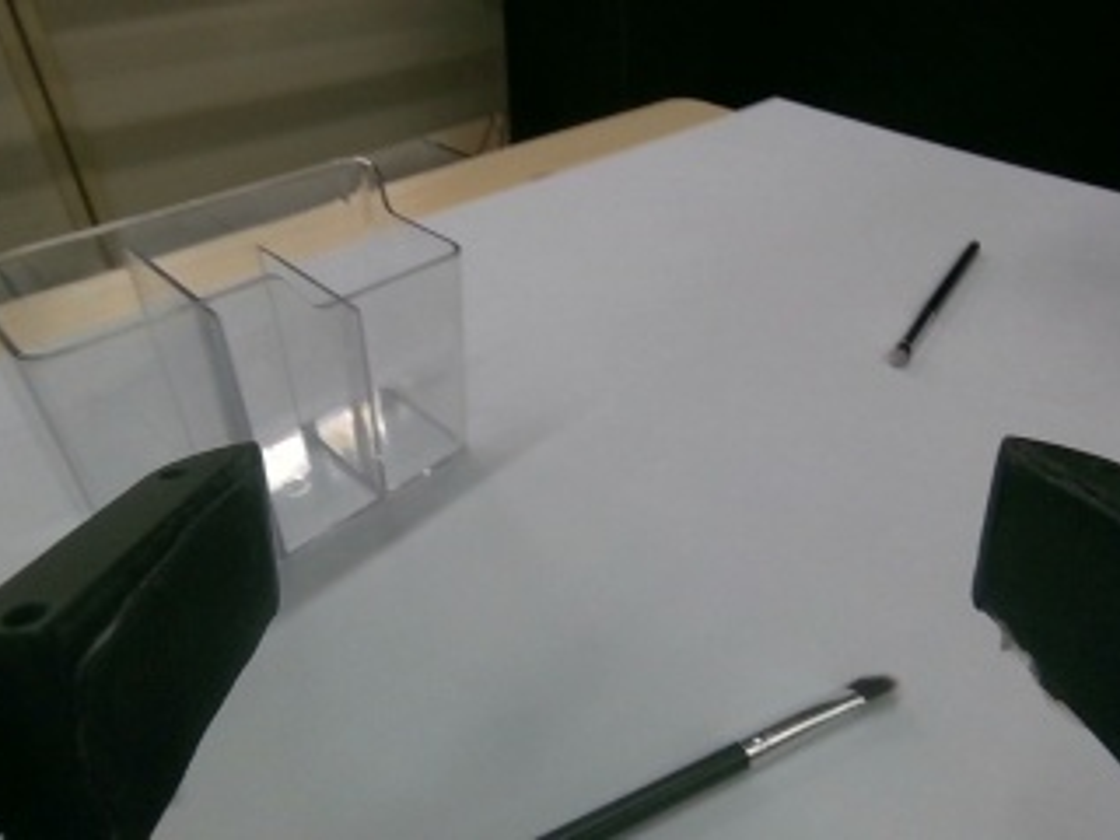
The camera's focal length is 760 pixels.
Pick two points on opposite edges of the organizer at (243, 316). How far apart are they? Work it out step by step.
True span: about 12.5 cm
Edges: (45, 428), (460, 315)
Apparent span = sqrt((460 - 45)^2 + (428 - 315)^2) = 430 px
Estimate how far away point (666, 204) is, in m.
0.485
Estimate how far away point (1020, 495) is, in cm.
8.5
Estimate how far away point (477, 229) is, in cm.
45.0
